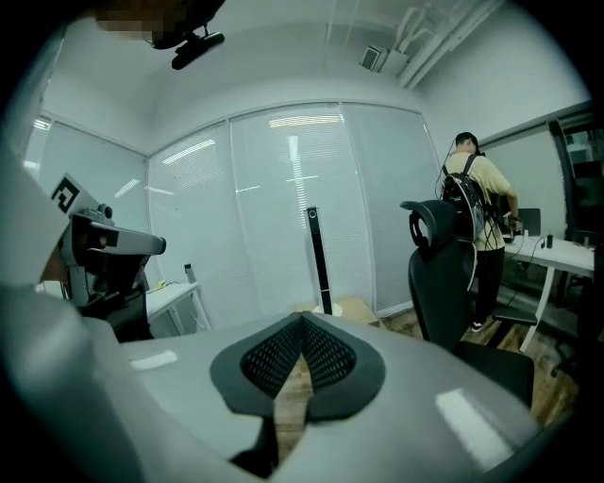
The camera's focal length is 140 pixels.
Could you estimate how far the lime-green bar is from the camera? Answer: no lime-green bar in view
